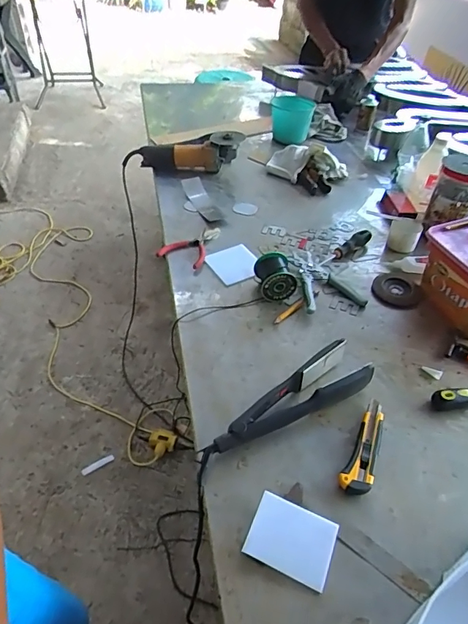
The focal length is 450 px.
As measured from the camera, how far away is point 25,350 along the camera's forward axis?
5.734 feet

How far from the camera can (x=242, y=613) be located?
1.662ft

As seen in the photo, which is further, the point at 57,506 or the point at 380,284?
the point at 57,506

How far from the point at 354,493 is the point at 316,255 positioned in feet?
1.77

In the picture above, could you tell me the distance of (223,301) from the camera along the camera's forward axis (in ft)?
2.90

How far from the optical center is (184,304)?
87.4 centimetres

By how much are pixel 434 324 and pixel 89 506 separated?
108.8 centimetres

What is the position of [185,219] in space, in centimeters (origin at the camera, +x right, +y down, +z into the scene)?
(-11.7, -22.5, 109.3)

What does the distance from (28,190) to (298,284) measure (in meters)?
2.17

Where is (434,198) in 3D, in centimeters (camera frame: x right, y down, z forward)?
(46.6, -26.2, 104.5)

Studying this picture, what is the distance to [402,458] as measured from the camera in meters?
0.66

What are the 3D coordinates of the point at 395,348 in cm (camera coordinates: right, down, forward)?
(29.2, 6.6, 81.5)

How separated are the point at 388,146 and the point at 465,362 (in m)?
0.94

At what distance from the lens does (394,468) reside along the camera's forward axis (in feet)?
2.10

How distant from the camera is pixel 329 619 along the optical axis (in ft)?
1.66

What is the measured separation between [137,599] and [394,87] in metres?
1.83

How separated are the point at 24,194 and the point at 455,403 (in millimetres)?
2484

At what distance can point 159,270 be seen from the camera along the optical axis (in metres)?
2.04

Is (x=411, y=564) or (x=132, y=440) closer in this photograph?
(x=411, y=564)

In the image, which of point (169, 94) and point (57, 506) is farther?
point (169, 94)

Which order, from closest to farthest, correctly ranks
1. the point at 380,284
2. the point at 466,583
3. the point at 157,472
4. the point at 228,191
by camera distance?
1. the point at 466,583
2. the point at 380,284
3. the point at 228,191
4. the point at 157,472

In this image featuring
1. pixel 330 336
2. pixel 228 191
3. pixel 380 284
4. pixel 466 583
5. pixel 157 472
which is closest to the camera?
pixel 466 583

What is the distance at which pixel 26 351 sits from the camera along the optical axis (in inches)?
68.76
